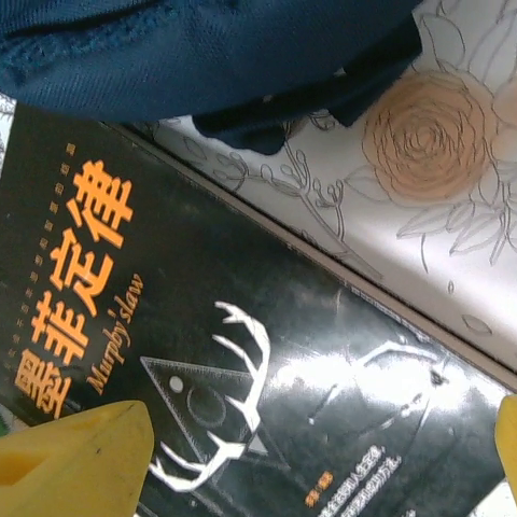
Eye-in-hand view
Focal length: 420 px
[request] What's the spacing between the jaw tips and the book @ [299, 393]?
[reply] Approximately 2.0 in.
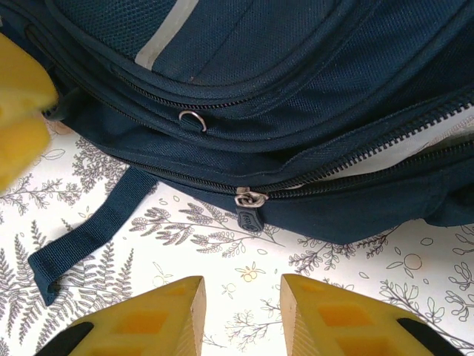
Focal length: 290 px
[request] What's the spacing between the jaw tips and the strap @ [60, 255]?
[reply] Approximately 7.1 in.
